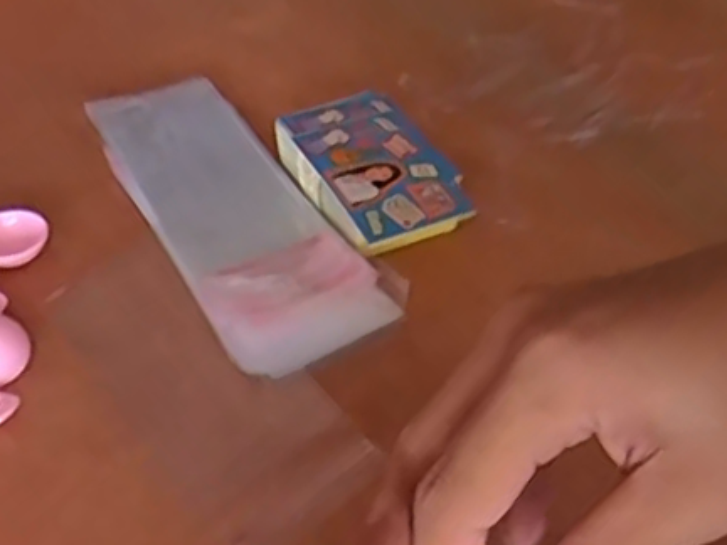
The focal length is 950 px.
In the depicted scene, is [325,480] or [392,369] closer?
[325,480]

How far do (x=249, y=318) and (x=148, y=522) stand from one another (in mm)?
113

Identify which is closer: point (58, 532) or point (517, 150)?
point (58, 532)

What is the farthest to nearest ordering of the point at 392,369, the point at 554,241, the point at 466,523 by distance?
the point at 554,241, the point at 392,369, the point at 466,523

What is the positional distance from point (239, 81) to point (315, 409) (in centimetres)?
29.3

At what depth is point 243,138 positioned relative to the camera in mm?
553

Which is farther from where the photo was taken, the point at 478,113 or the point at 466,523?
the point at 478,113

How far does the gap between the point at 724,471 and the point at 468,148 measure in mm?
362

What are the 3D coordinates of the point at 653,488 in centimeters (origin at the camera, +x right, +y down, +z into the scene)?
(6.9, 5.1, 22.4)

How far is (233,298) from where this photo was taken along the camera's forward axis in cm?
45.9

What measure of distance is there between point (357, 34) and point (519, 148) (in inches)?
6.43

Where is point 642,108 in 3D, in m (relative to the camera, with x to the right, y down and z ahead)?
(0.176, -0.104, 0.594)

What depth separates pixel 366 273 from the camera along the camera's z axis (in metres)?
0.47

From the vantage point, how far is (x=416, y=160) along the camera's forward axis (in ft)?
1.62

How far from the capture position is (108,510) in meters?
0.38

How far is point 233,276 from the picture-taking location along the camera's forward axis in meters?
0.47

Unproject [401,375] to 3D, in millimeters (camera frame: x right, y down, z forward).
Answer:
(17, 47, 433)

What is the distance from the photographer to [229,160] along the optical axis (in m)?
0.54

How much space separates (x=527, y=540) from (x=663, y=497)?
7.8 centimetres

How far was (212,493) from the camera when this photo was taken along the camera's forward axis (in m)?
0.38

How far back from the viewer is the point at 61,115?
57.9 cm

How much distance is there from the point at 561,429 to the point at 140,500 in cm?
21.6

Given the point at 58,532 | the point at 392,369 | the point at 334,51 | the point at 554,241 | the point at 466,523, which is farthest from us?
the point at 334,51
